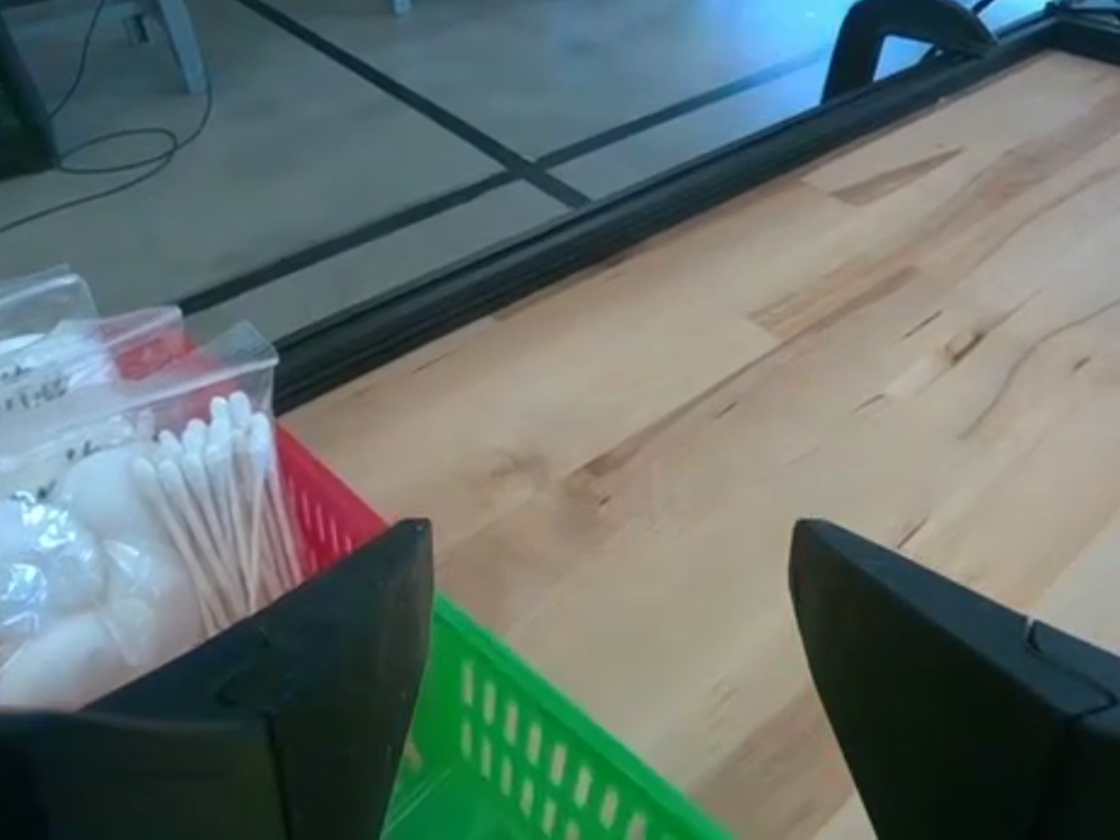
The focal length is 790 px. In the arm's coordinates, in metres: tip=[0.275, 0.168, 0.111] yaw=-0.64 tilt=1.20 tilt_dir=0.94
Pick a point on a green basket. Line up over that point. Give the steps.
Green basket: at (518, 771)
Going straight down, the gripper lands at: (613, 761)
Offset right in the image: about -0.021 m
Offset up in the image: about 0.012 m
Image right, in the arm's axes = (cos(yaw), sin(yaw)) = (cos(-0.64), sin(-0.64)) = (0.802, -0.597)
Image up, in the arm's axes = (-sin(yaw), cos(yaw)) = (0.597, 0.802)
Move = offset right * image right + offset up * image up = -0.021 * (0.802, -0.597) + 0.012 * (0.597, 0.802) = (-0.010, 0.022) m
New position = tip + move = (0.275, 0.168) + (-0.010, 0.022) = (0.265, 0.190) m
Length of the move = sqrt((-0.010)^2 + 0.022^2) = 0.024 m
Lined up before the move (within 0.02 m)? 0.024 >= 0.02, so no
